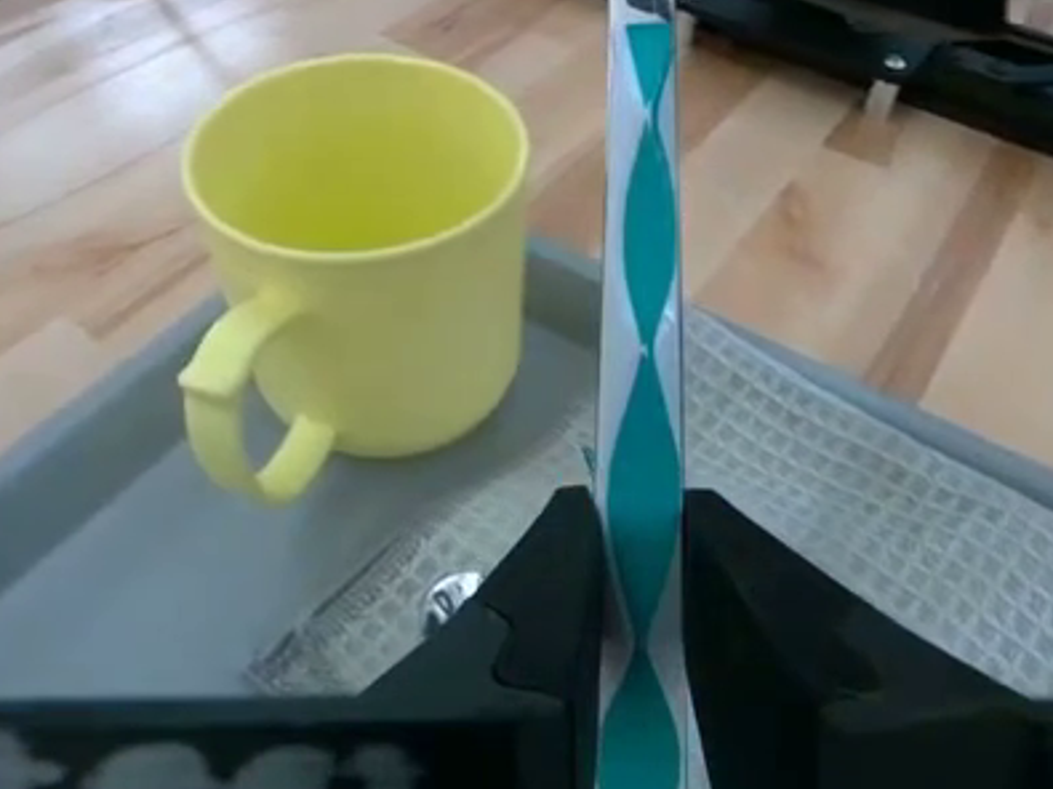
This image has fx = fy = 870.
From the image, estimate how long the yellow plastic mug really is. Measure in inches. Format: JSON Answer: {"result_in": 4.3}
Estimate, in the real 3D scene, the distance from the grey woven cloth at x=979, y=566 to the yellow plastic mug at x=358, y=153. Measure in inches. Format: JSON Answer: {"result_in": 7.9}
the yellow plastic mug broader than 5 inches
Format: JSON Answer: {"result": false}
